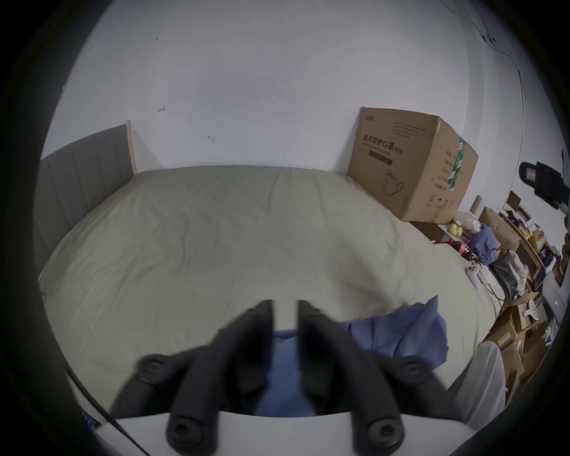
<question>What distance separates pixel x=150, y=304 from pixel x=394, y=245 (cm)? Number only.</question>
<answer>67.8</answer>
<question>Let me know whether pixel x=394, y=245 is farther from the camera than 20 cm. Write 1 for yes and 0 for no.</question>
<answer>1</answer>
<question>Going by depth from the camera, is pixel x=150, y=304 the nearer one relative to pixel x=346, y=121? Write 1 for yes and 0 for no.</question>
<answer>1</answer>
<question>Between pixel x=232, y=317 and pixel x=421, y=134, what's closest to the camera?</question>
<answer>pixel x=232, y=317</answer>
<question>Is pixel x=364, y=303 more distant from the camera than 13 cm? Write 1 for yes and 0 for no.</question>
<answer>1</answer>
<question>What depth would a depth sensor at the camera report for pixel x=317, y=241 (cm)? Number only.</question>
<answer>45.6</answer>
